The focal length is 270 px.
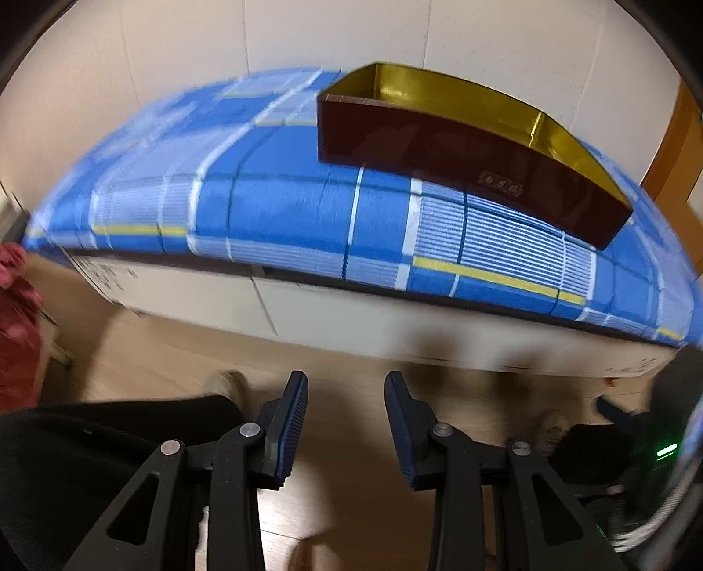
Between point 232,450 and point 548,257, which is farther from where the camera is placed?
point 548,257

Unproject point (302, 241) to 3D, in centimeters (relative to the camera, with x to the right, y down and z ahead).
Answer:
(-3.4, -5.0, 20.8)

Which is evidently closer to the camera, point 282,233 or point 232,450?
point 232,450

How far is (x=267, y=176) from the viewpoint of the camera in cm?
20.0

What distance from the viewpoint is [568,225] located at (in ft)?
0.550

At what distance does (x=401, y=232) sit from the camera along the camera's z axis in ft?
0.630

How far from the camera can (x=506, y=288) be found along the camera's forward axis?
189 millimetres

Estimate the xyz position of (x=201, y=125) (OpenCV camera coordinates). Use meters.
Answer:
(-0.205, -0.253, 0.279)

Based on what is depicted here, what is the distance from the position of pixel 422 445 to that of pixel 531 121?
0.498 meters

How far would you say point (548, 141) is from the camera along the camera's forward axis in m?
0.277

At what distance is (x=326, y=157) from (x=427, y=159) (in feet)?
0.262

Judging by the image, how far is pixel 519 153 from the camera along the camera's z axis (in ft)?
0.462

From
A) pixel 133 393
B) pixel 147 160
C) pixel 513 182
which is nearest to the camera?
pixel 513 182

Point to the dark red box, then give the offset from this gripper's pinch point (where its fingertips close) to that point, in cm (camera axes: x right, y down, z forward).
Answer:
(444, 97), offset (16.1, -37.4, 19.3)

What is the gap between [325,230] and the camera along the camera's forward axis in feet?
0.658

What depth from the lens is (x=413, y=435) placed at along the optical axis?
3.06 inches

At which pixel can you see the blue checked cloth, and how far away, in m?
(281,193), 0.198 m

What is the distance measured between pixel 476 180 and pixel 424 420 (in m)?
0.177

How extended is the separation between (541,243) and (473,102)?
31.7cm

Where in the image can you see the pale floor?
[352, 395]
